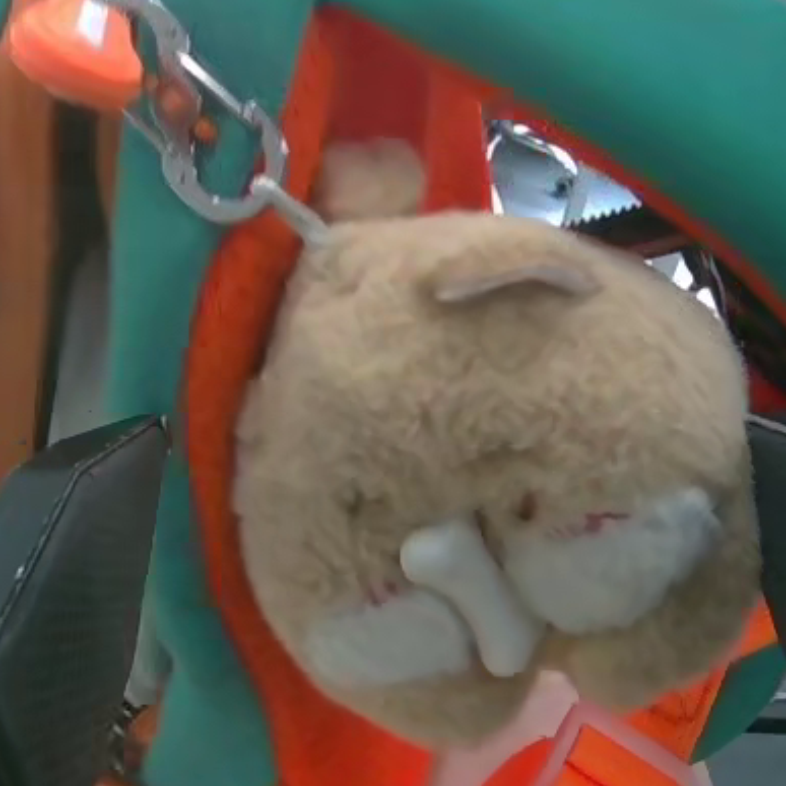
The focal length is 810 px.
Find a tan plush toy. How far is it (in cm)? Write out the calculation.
Pixel: (494, 486)
Edges: (250, 391), (758, 557)
Size in pixels = sqrt((758 - 250)^2 + (557 - 391)^2) = 534 px
Real size ≈ 6.1 cm
Depth = focal length * real size / size in pixels = 810 * 6.1 / 534 = 9.3 cm
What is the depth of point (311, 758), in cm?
13.4
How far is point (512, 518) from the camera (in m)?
0.087
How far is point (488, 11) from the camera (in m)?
0.089
